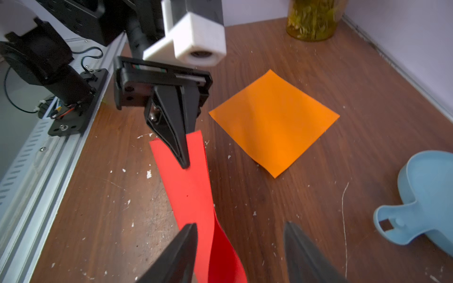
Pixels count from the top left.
Considering only the image, should the red paper near column 195, row 201 be slid left or right to align with the gripper? Right
moving the gripper 0.1 m forward: do the fingertips end up past the red paper near column 195, row 201? Answer yes or no. Yes
Along the camera's depth axis, is the orange square paper near column 272, row 119 closer or farther than the red paper near column 195, row 201? Farther
